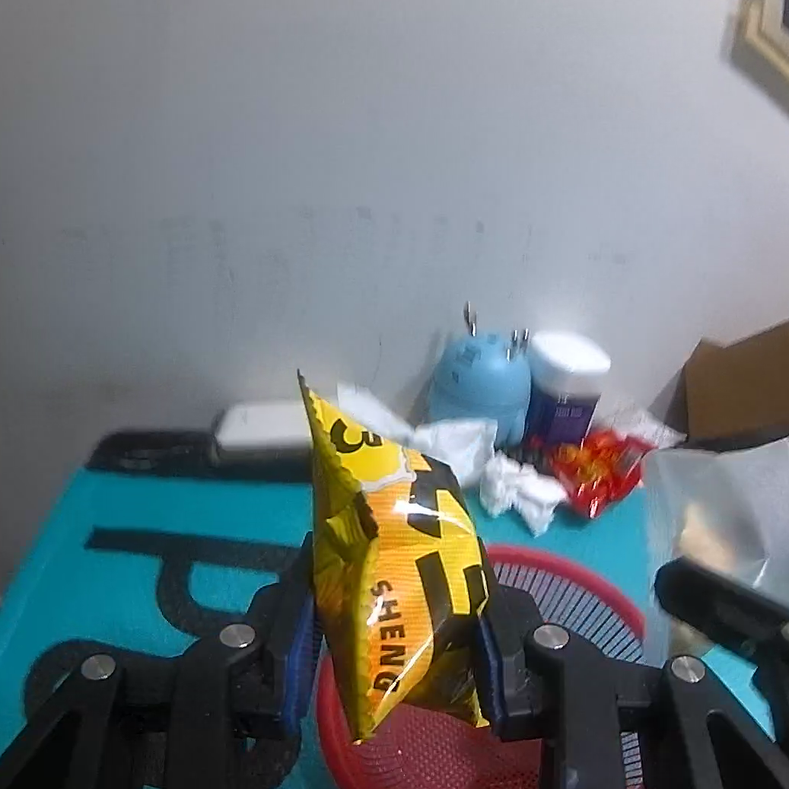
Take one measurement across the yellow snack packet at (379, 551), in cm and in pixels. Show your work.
Actual span ≈ 3.4 cm
Opposite edges: (314, 560), (476, 538)
Apparent span = √((476 - 314)² + (560 - 538)²) = 163 px
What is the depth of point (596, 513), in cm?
33.5
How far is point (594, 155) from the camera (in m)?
0.316
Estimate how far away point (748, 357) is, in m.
0.345
